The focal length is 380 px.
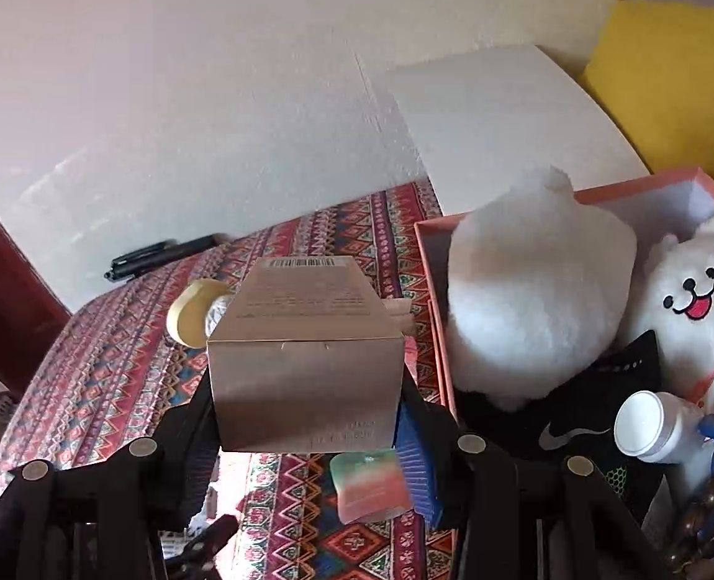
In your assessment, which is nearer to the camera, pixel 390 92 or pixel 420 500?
pixel 420 500

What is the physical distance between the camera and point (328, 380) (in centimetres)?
9.6

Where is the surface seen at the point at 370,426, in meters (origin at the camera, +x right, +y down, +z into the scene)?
(0.005, 0.038, 0.101)

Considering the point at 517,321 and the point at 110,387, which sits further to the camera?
the point at 110,387

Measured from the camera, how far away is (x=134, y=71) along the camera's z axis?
542 millimetres

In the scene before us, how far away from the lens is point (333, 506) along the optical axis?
0.290 metres

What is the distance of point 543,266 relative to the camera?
0.207 meters

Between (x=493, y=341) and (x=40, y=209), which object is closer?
(x=493, y=341)

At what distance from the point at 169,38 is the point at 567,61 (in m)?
0.762

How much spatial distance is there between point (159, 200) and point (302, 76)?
39.7 centimetres

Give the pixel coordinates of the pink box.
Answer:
(436, 289)

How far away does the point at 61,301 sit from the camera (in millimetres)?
875

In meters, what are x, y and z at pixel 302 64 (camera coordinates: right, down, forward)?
(-0.085, -0.393, 0.580)

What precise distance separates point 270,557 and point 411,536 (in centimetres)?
12.0

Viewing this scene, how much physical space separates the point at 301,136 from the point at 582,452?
0.655 meters

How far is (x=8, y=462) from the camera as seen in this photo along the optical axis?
1.325ft

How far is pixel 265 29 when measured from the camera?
532 mm

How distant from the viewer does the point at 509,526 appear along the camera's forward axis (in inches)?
2.18

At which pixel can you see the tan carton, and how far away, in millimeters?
[307, 358], 93 millimeters
